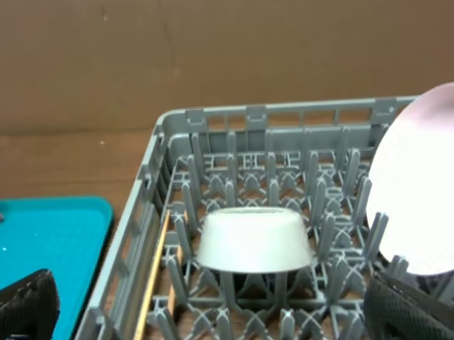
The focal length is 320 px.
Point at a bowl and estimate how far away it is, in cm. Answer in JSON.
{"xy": [448, 172], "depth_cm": 31.7}
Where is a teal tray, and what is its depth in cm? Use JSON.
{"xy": [50, 235], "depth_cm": 47.0}
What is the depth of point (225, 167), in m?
0.519
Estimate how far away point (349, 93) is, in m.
0.586
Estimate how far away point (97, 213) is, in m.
0.493
